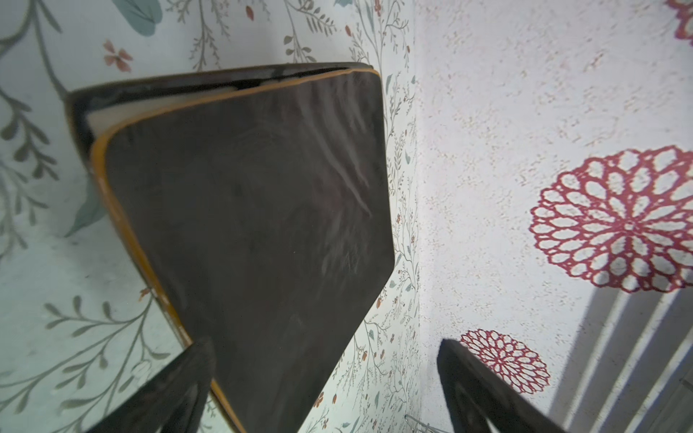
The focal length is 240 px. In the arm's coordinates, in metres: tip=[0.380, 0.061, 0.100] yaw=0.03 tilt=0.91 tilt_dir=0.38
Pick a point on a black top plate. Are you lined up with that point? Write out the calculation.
Black top plate: pixel (247, 209)
Spot straight below the gripper: (240, 303)
Error right in the picture ≈ 0.006 m
Error up in the picture ≈ 0.047 m
Picture right, in the arm's axes = (cos(yaw), sin(yaw)) = (cos(0.03), sin(0.03)) = (1.000, 0.030)
Picture up, in the arm's axes = (-sin(yaw), cos(yaw)) = (-0.030, 1.000)
Move = error right · picture right + error up · picture up = 0.006 · (1.000, 0.030) + 0.047 · (-0.030, 1.000) = (0.005, 0.047) m
Goal = tip + move = (0.380, 0.061) + (0.005, 0.047) = (0.385, 0.108) m
Distance to move = √(0.005² + 0.047²) = 0.047 m
Lined up (within 0.02 m)? 0.047 ≥ 0.02, so no
